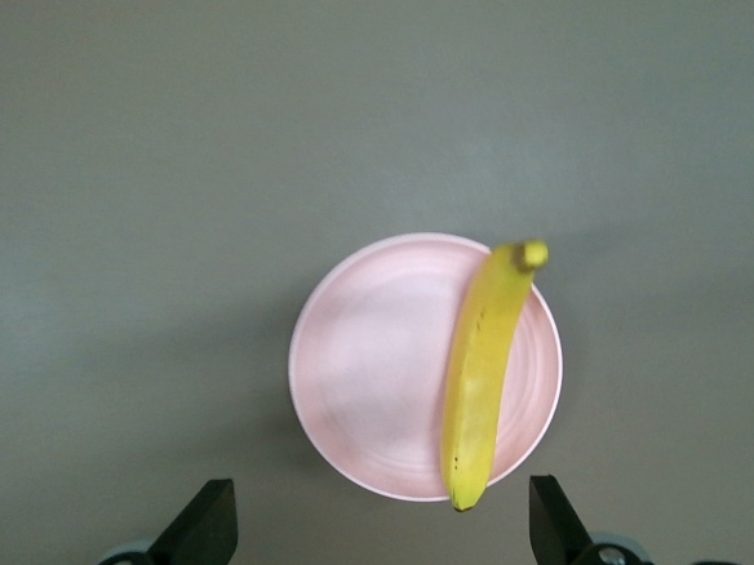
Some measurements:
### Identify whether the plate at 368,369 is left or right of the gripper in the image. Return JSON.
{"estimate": "left"}

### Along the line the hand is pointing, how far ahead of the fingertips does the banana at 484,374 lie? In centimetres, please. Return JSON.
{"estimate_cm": 17.7}

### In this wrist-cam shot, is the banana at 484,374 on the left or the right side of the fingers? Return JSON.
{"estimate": "right"}

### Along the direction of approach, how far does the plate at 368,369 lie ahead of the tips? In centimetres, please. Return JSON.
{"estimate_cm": 21.5}

